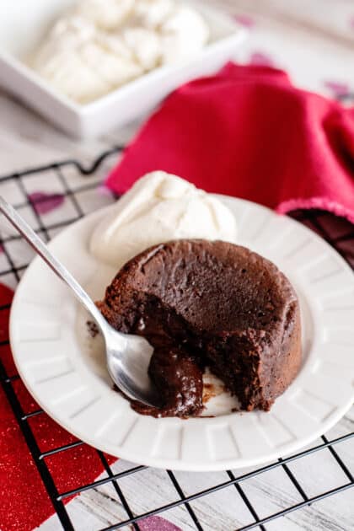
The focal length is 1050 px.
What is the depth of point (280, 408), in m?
0.41
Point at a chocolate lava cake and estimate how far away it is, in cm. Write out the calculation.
Pixel: (208, 322)
Edges: (117, 275), (297, 369)
Span in the image = sqrt((297 - 117)**2 + (369 - 275)**2) = 203 px
Physical span ~ 8.5 cm
Depth = focal length * physical span / span in the image = 1050 * 8.5 / 203 = 44.0 cm
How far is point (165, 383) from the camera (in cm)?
42.7
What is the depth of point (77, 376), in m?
0.42
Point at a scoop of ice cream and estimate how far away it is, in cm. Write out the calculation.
Pixel: (160, 218)
Edges: (93, 233), (226, 206)
Span in the image = sqrt((226 - 93)**2 + (233 - 206)**2) = 136 px
Physical span ~ 6.1 cm
Depth = focal length * physical span / span in the image = 1050 * 6.1 / 136 = 47.1 cm
